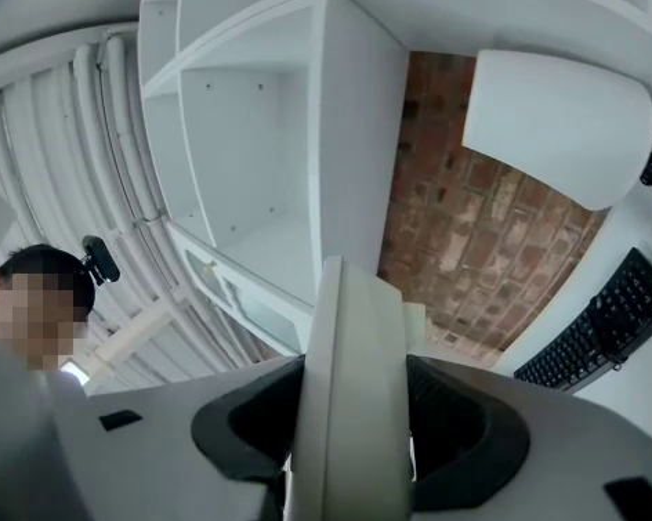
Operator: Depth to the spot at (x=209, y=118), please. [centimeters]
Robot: ~34.6 centimetres
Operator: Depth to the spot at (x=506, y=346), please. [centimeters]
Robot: ~48.5 centimetres
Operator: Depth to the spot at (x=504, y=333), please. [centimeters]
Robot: ~46.9 centimetres
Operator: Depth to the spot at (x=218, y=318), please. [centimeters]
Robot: ~172.5 centimetres
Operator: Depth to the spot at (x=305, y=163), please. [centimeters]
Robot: ~49.5 centimetres
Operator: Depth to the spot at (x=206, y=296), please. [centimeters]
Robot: ~155.7 centimetres
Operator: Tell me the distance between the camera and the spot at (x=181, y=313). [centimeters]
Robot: ~138.0 centimetres
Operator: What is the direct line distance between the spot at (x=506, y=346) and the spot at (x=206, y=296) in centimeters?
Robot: ~184.6 centimetres
